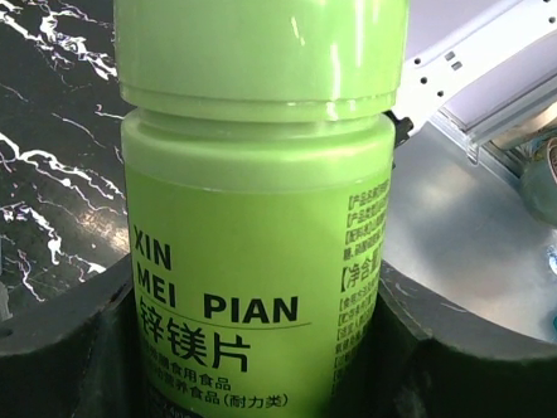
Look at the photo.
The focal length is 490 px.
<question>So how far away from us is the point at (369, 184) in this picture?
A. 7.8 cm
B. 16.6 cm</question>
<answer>A.</answer>
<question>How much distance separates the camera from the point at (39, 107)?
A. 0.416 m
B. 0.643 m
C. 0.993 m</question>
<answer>A.</answer>
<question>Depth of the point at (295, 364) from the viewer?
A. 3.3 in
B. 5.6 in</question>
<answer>A.</answer>
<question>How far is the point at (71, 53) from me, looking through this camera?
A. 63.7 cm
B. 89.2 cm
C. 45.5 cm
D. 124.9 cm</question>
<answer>C.</answer>
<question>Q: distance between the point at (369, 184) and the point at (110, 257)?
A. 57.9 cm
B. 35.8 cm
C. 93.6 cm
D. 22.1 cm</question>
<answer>B.</answer>
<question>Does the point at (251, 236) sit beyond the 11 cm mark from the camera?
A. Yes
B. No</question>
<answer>B.</answer>
